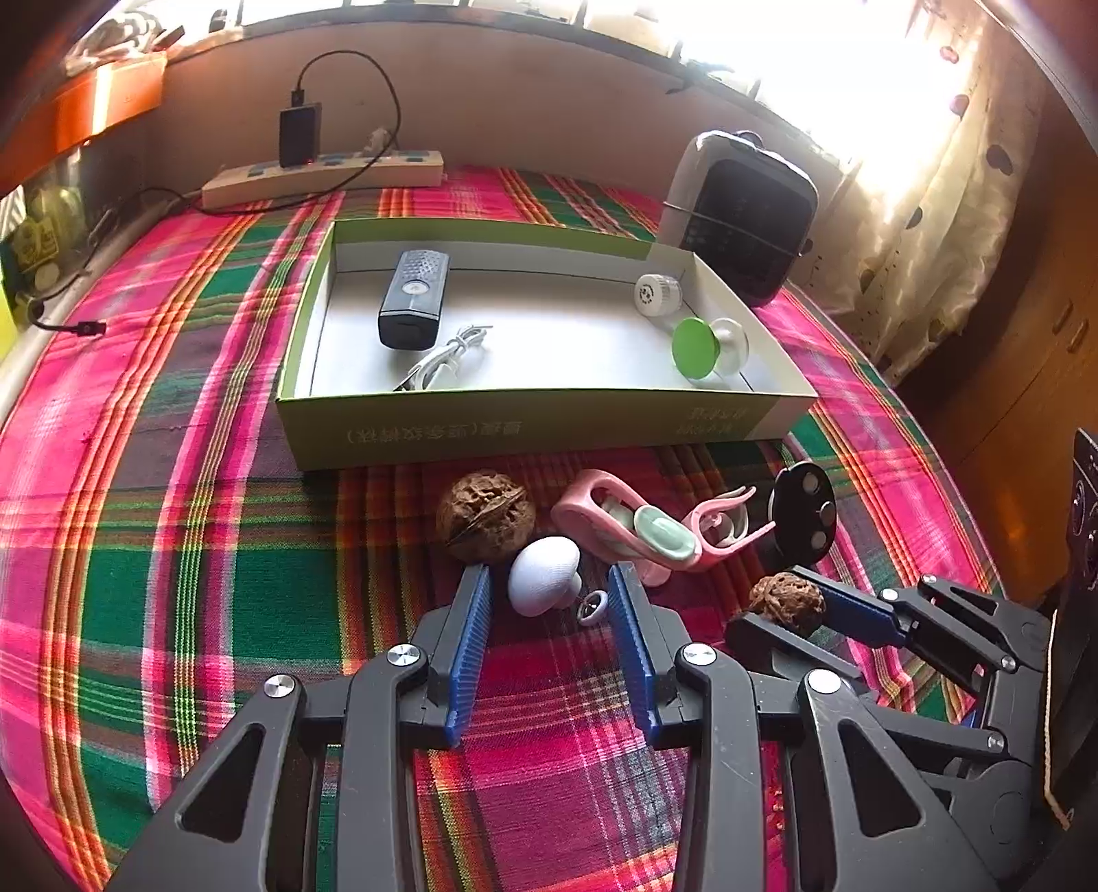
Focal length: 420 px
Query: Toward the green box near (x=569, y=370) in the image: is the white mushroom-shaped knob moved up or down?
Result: up
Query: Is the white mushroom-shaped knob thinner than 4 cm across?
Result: yes
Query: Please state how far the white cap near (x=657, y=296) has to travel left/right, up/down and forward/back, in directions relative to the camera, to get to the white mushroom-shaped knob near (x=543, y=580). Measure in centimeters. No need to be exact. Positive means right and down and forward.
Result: -7, +13, -12
